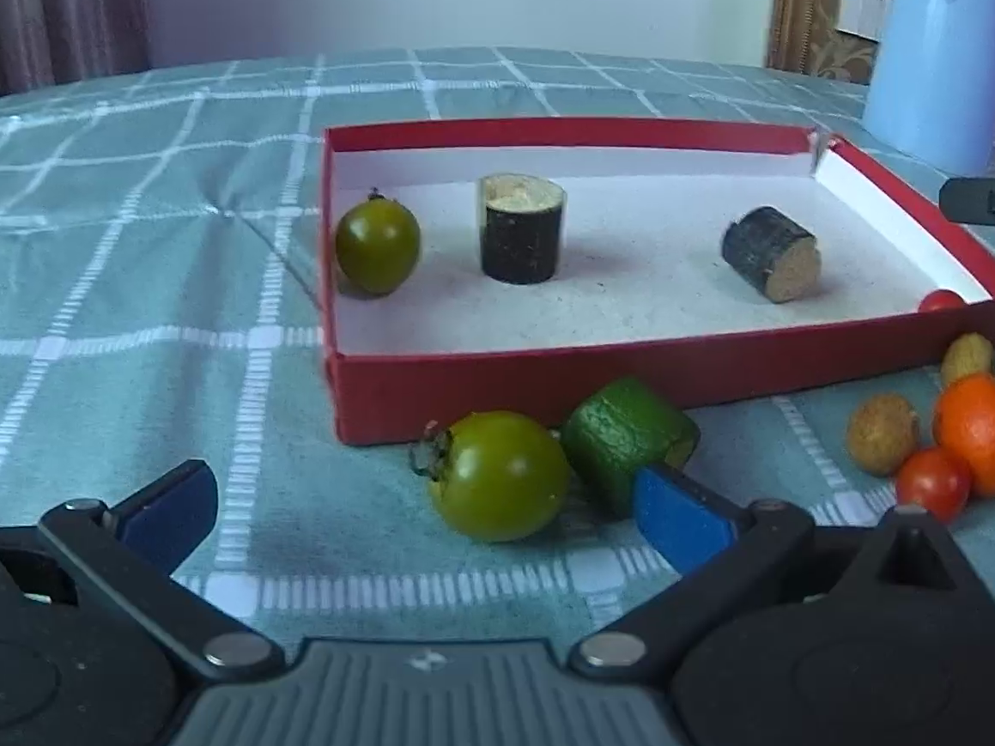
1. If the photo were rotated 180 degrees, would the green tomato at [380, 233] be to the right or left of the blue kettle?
Right
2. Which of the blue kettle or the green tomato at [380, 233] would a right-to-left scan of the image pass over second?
The green tomato
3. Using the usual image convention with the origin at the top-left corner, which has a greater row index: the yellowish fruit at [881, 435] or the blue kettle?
The yellowish fruit
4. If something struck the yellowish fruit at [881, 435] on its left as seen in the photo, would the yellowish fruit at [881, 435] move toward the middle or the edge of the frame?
The edge
